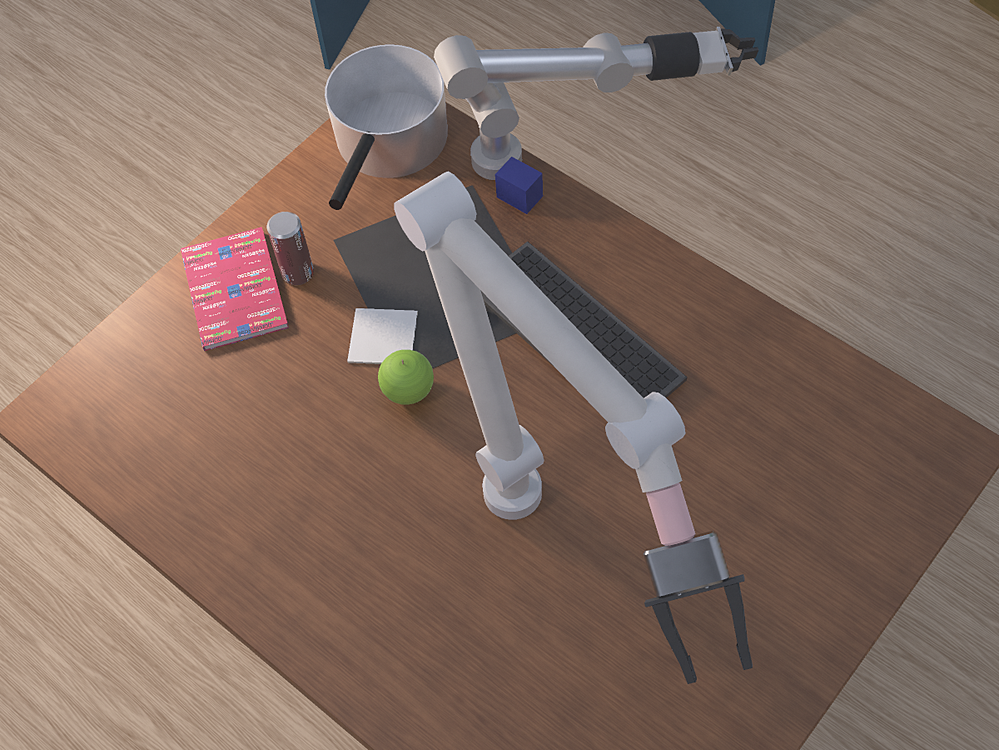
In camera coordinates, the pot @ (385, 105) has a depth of two hundred thirty-nine centimetres.
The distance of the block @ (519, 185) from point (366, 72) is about thirty-seven centimetres.
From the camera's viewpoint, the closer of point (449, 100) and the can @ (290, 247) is the can @ (290, 247).
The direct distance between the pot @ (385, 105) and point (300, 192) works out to twenty-three centimetres.
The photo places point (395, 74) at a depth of two hundred thirty-seven centimetres.
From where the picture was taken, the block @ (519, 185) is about two hundred twenty-two centimetres away.
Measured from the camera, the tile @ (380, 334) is two hundred fifteen centimetres away.
